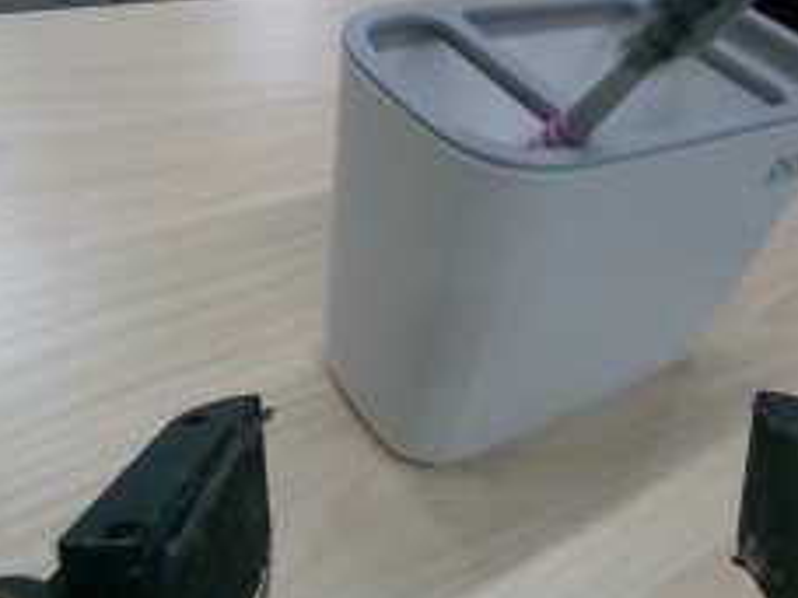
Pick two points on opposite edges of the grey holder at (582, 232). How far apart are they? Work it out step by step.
Physical size ≈ 13.4 cm
Edge pixels: (335, 209), (769, 233)
Size in pixels = √((769 - 335)² + (233 - 209)²) = 435 px
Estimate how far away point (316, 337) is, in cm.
27.0
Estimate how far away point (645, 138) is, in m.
0.172
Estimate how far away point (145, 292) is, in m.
0.268
